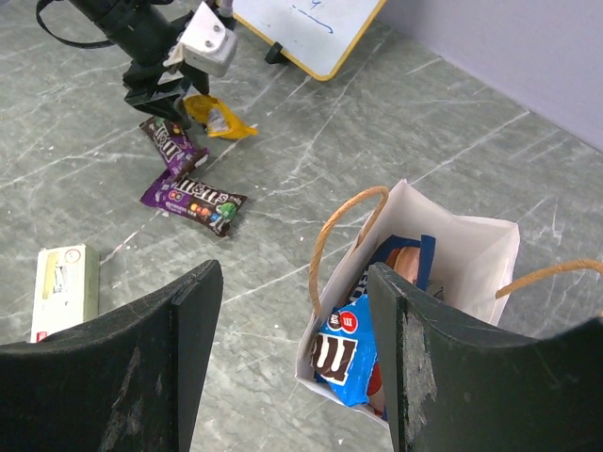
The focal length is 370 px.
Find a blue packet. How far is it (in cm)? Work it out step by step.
Location: (344, 350)
Edges: (336, 309), (352, 405)
Size in the image = √((352 − 336)² + (405 − 309)²) = 97 px
Actual size ≈ 5.6 cm
Depth = focal length × actual size ÷ size in the image = 370 × 5.6 ÷ 97 = 21.4 cm
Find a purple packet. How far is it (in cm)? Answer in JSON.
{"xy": [181, 155], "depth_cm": 46.5}
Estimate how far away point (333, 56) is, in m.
0.510
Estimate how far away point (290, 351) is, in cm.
41.0
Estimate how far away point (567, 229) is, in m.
0.455
